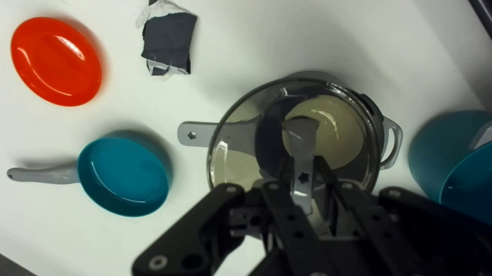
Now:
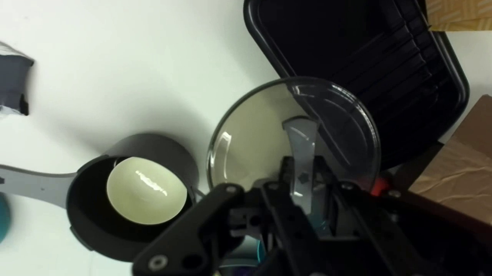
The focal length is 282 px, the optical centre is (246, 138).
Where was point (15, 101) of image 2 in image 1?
[184, 60]
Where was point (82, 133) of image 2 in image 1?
[238, 88]
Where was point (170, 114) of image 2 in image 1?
[328, 60]
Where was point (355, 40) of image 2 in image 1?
out of view
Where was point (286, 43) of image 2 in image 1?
out of view
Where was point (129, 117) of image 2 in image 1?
[286, 67]
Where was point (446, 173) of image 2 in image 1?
out of view
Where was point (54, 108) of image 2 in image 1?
[214, 64]
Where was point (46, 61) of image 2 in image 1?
[209, 16]
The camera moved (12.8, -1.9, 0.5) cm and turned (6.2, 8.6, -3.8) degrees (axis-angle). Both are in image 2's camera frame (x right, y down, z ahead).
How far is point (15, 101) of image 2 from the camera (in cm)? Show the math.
In image 1: (184, 60)
Lens distortion: small
Corrected for the turn = (184, 60) rotated by (-6.2, -8.6, 3.8) degrees = (144, 84)
Disparity in x = 144 - 15 = 129 px
Pixels from centre = 144 - 246 = -102 px
Depth = (focal length · move right - pixels from centre · move ahead) / disparity = (282 · 12.8 - (-102) · 0.5) / 129 = (3609.6 - (-51)) / 129 = 3660.6 / 129 = 28.4 cm
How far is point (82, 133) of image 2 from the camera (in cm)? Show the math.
In image 1: (238, 88)
Lens distortion: small
Corrected for the turn = (238, 88) rotated by (-6.2, -8.6, 3.8) degrees = (198, 117)
Disparity in x = 198 - 82 = 116 px
Pixels from centre = 198 - 246 = -48 px
Depth = (focal length · move right - pixels from centre · move ahead) / disparity = (282 · 12.8 - (-48) · 0.5) / 116 = (3609.6 - (-24)) / 116 = 3633.6 / 116 = 31.3 cm
